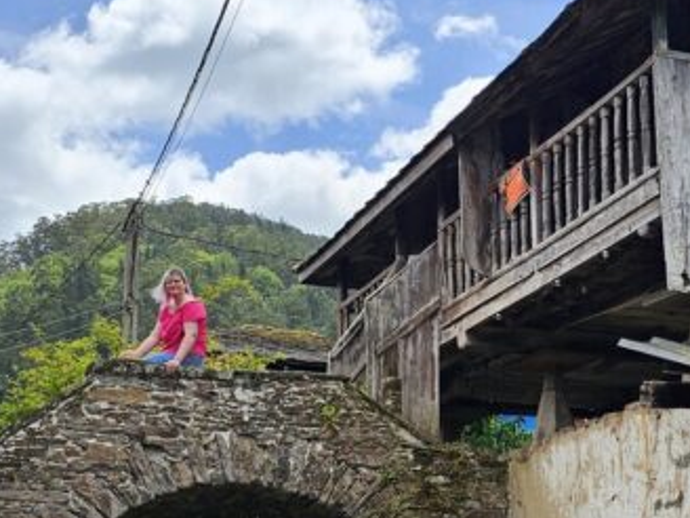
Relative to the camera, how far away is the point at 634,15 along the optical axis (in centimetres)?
915

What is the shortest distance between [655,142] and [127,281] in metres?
12.0

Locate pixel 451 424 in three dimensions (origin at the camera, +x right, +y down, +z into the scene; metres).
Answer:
(1.14, 1.76, 13.53)

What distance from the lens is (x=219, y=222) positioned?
4563 centimetres

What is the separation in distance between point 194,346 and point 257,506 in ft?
4.61

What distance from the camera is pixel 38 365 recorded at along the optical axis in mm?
19232

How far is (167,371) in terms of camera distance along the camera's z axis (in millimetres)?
9847

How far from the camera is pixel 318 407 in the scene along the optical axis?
33.0 feet

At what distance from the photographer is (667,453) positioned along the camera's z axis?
7.68m

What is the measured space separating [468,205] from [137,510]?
380 cm

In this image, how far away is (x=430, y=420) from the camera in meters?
11.4

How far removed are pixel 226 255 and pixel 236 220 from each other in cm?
787

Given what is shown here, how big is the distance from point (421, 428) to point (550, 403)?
1.16 metres

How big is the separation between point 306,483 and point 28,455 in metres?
2.04

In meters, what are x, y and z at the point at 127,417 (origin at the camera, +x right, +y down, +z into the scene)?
(-1.60, 1.19, 9.65)

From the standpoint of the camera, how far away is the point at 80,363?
18.5 metres

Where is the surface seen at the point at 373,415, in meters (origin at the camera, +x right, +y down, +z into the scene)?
(0.23, 1.25, 10.19)

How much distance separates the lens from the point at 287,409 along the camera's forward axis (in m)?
9.96
